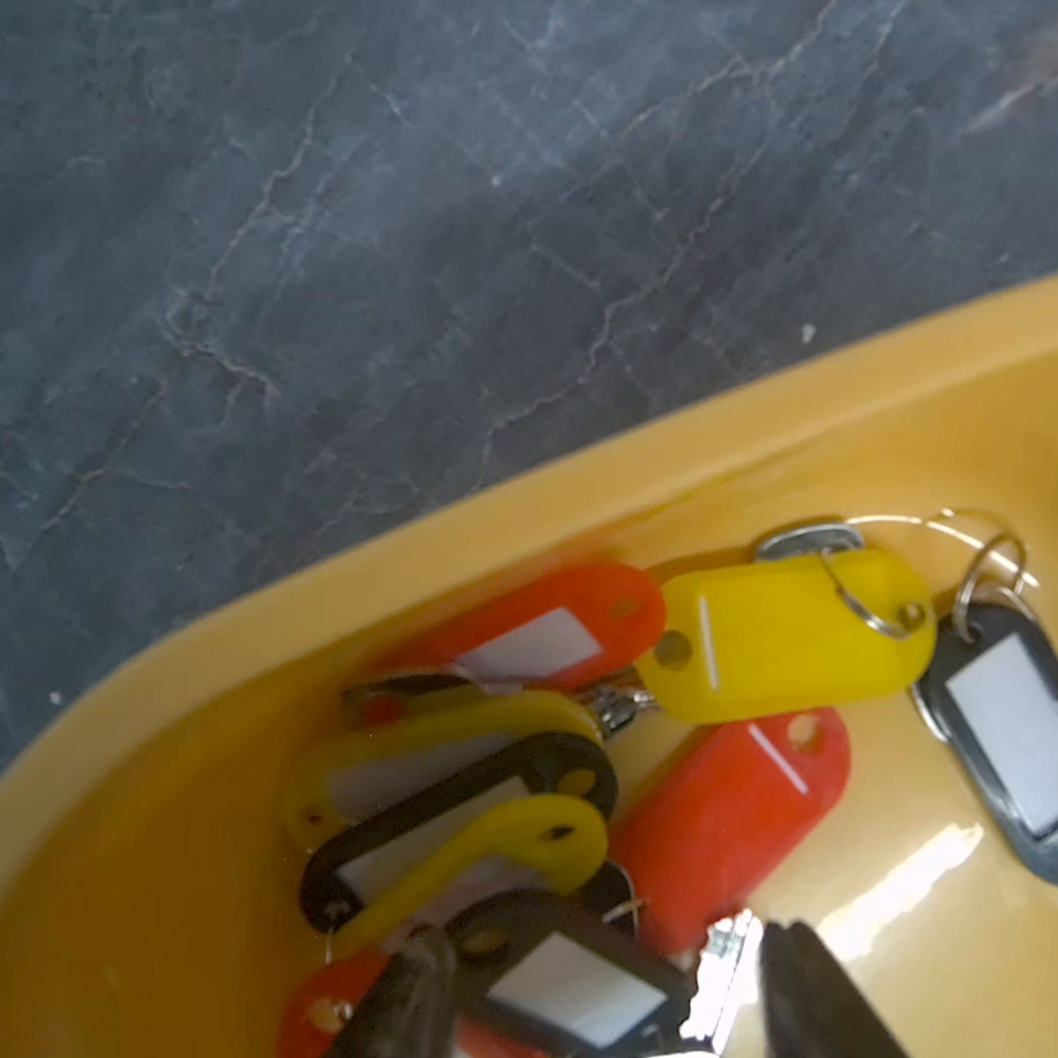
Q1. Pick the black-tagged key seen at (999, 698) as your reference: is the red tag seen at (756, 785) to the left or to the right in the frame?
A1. left

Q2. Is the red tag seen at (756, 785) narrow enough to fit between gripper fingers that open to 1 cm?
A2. no

